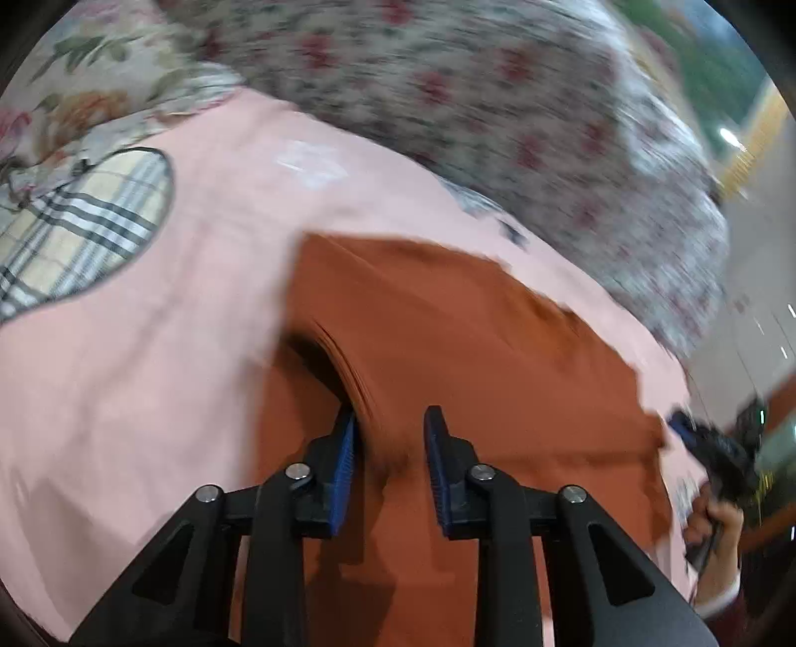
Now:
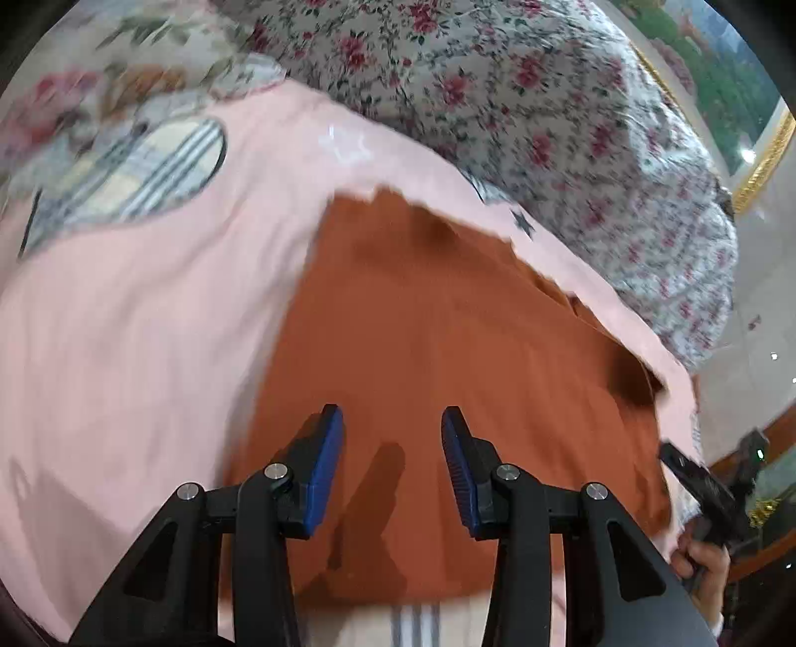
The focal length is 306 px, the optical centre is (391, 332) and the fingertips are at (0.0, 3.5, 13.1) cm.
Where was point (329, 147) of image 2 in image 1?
[292, 170]
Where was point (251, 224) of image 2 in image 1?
[209, 283]
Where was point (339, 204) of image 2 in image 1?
[309, 242]
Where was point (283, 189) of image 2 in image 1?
[241, 230]
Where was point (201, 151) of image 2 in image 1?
[146, 193]
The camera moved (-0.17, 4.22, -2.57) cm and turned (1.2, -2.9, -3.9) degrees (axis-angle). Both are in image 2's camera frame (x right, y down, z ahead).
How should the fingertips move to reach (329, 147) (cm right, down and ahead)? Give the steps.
In image 1: (292, 170)
Lens distortion: too large to triangulate
Depth ≈ 25.1 cm
Right of the camera ≈ -6.0 cm
Down from the camera ≈ -17.8 cm
From the fingertips = (right, down, depth) − fingertips = (-6.0, -17.8, 25.1) − (0.0, 3.5, 13.1) = (-6.0, -21.3, 12.0) cm
Is that point where the fingertips would close? no
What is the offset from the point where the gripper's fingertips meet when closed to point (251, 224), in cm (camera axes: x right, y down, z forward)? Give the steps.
In image 1: (209, 283)
Lens distortion: too large to triangulate
Depth ≈ 18.4 cm
Right of the camera ≈ -9.6 cm
Down from the camera ≈ -7.4 cm
From the fingertips = (right, down, depth) − fingertips = (-9.6, -7.4, 18.4) − (0.0, 3.5, 13.1) = (-9.6, -10.9, 5.3) cm
Is that point where the fingertips would close? no
